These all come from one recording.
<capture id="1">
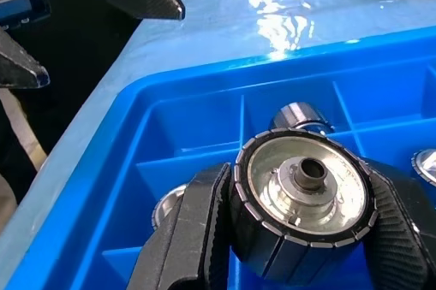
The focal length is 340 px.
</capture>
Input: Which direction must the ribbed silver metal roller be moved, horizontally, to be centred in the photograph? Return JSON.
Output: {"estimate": "left"}
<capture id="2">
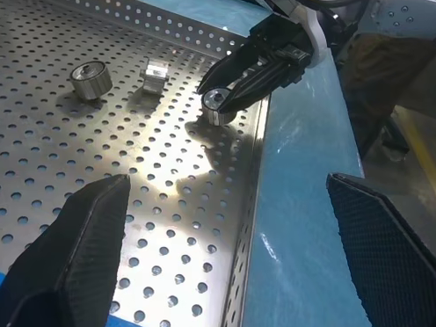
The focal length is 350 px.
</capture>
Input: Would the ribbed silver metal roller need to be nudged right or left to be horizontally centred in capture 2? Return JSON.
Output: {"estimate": "right"}
